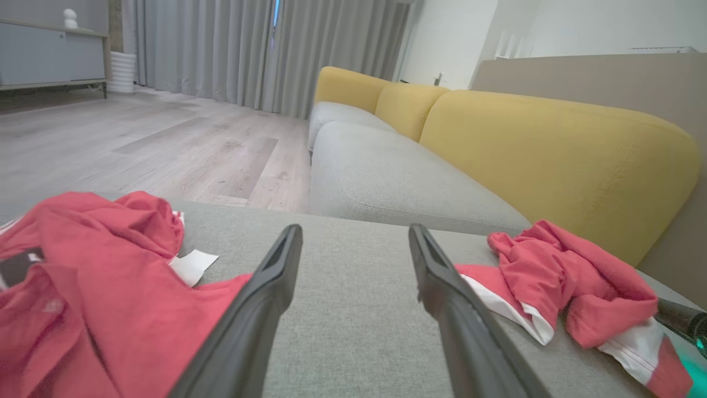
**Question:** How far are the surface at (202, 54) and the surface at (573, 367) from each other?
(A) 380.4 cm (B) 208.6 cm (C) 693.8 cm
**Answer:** A

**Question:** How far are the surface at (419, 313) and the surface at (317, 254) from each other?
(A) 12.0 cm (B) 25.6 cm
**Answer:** A

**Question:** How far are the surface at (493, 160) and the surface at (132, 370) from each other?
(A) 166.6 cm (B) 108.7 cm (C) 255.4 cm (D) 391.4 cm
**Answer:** B

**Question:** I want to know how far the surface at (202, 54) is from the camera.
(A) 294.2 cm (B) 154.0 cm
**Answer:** A

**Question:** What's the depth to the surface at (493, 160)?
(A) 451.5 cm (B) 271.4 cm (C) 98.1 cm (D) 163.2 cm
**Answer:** C

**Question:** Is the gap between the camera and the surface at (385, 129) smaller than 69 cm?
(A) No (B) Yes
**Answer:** A

